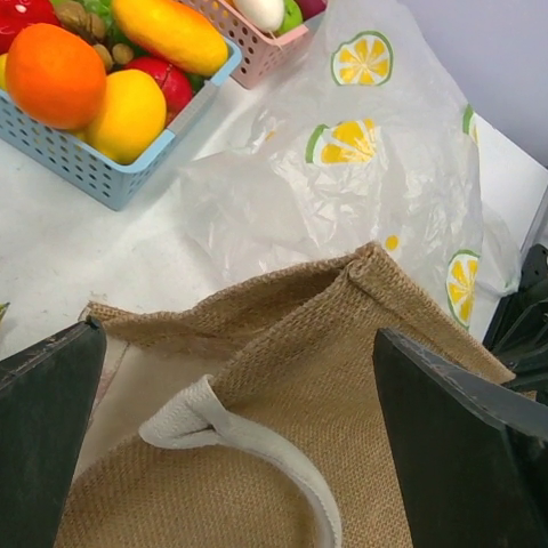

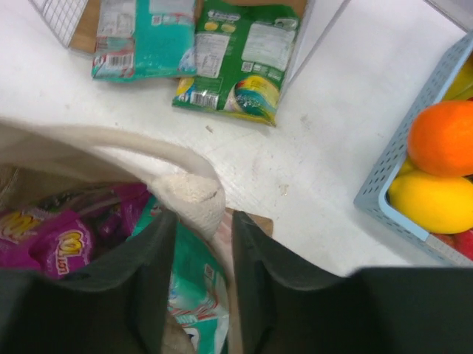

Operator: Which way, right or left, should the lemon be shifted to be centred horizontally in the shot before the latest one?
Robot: Right
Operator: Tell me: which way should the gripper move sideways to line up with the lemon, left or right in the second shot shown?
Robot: Right
